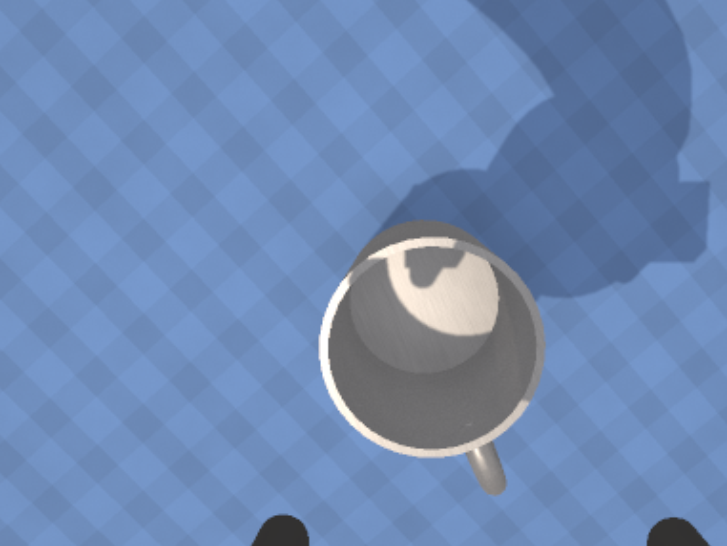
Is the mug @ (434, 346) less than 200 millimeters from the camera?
no
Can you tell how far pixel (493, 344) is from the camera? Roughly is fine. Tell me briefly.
About 314 millimeters from the camera.
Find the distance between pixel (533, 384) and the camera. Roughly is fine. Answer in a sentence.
It's 235 millimeters away.
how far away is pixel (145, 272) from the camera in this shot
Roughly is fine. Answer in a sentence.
That's 341 millimeters.
